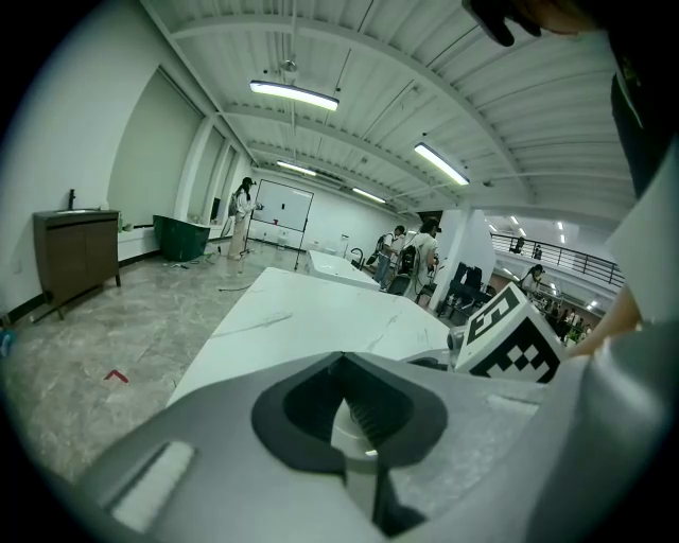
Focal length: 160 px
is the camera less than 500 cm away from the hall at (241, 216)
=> yep
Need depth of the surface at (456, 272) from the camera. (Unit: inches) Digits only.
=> 130.4
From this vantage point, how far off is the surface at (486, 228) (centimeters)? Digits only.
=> 339.7
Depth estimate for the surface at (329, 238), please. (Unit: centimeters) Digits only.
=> 487.9
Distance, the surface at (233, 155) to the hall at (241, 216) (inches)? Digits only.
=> 102.4
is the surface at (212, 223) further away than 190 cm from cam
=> yep
